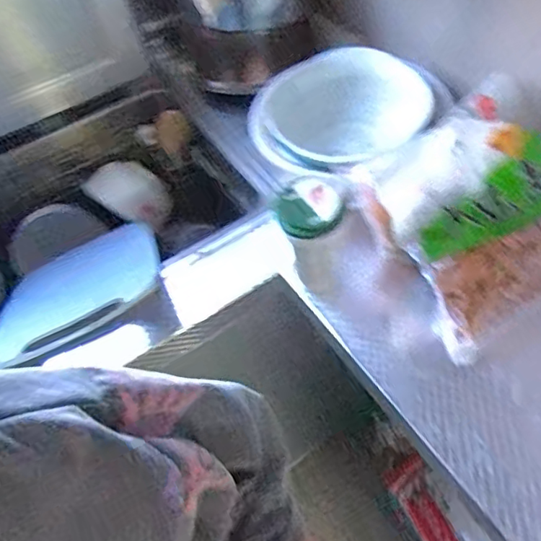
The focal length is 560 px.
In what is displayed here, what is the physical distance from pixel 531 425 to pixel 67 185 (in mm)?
912

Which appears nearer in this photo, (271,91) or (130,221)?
(271,91)

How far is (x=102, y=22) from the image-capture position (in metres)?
1.019

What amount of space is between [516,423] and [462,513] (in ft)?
1.534

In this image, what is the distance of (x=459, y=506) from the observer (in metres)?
0.978

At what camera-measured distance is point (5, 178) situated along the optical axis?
1.056m

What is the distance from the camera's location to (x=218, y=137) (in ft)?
3.120

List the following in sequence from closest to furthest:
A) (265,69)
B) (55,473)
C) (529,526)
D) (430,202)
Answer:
(55,473) → (529,526) → (430,202) → (265,69)

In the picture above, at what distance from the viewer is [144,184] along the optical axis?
3.451 ft

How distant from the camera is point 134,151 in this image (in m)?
1.121

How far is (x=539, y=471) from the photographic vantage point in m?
0.557

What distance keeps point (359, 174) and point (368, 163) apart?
0.056 ft

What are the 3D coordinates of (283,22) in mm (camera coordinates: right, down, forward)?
(23, -410, 899)

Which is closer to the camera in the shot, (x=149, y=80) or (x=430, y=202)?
(x=430, y=202)

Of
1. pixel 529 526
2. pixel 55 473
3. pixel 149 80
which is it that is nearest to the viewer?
pixel 55 473

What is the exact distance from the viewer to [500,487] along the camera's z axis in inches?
21.86

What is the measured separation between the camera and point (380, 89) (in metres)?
0.824

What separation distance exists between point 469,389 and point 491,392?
0.082 ft

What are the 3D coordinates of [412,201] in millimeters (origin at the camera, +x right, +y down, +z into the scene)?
(159, -77, 601)

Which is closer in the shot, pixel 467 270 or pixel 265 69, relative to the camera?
pixel 467 270

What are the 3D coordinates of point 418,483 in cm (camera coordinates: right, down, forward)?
(27.6, 39.4, 103.2)

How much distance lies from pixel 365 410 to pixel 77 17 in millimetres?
922

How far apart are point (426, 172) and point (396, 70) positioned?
30.3 centimetres
